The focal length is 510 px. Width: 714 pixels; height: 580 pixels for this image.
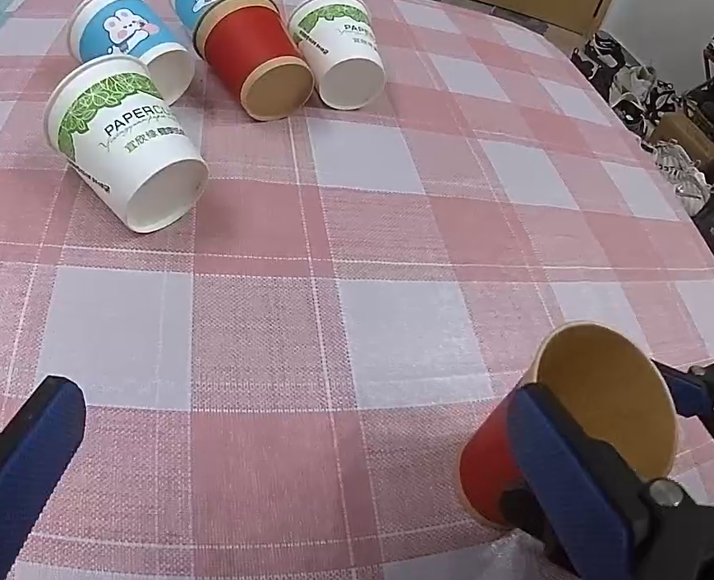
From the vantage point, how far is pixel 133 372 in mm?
233

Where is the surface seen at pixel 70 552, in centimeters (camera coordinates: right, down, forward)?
(-11.9, 11.8, 17.3)

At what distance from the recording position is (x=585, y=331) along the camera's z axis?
21.4cm

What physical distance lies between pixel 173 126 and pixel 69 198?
0.09m

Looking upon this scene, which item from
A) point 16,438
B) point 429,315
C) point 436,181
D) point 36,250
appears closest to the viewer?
point 16,438

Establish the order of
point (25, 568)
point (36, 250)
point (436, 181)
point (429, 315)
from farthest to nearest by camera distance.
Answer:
point (436, 181) → point (429, 315) → point (36, 250) → point (25, 568)

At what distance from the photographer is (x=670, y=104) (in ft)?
7.43

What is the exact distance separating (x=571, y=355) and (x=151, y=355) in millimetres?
205

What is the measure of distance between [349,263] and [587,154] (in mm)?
363

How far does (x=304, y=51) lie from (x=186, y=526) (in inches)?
14.86

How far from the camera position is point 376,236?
1.117 feet

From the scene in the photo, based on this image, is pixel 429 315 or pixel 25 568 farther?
pixel 429 315

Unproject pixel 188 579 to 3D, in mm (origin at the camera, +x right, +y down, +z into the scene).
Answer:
(-68, 127, 185)

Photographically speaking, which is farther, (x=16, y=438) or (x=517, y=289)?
(x=517, y=289)

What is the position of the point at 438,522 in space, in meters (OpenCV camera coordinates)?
(0.043, 0.117, 0.234)

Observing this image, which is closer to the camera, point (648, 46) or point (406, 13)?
point (406, 13)

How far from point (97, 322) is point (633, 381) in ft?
0.88

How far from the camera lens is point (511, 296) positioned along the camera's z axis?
344 millimetres

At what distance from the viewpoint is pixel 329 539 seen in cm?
21.5

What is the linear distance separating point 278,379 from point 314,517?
7.4 centimetres

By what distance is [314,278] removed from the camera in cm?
30.3

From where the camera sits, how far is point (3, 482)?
6.7cm

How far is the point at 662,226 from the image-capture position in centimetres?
47.6
